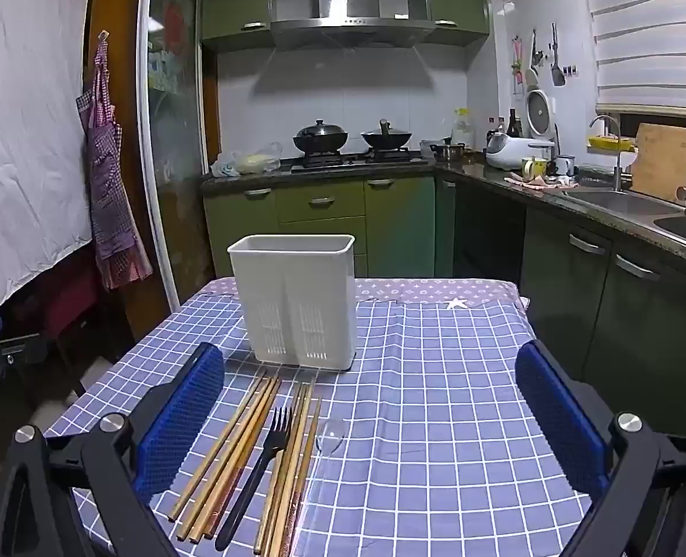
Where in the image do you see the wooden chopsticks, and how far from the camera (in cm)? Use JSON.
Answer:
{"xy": [229, 452], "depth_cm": 31.6}

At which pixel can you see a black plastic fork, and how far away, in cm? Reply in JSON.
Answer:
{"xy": [258, 470], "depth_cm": 29.6}

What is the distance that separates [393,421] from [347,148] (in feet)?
7.137

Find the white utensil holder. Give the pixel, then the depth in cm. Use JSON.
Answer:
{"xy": [299, 301], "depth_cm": 40.6}

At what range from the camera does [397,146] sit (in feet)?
6.566

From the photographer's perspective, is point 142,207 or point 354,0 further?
point 354,0

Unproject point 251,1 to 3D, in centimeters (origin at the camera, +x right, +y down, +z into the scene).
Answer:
(-55.3, -154.9, 153.2)

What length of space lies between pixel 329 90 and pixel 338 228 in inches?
38.70

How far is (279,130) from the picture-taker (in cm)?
219.0

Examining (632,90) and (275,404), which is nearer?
(275,404)

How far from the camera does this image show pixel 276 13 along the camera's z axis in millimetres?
1882

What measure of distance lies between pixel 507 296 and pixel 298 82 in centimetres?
209.0

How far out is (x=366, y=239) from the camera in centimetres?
198.0

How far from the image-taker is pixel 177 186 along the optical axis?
4.974 feet

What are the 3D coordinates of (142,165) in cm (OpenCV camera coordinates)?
(-76.9, -41.0, 115.5)

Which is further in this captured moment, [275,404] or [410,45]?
[410,45]

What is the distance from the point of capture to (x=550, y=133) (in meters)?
1.437

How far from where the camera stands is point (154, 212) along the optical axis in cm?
123.8

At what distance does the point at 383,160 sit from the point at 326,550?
77.36 inches

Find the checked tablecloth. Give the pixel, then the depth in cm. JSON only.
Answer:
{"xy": [456, 388], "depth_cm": 38.5}

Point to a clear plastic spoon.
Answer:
(319, 481)

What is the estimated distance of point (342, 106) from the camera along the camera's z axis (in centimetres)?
217.2
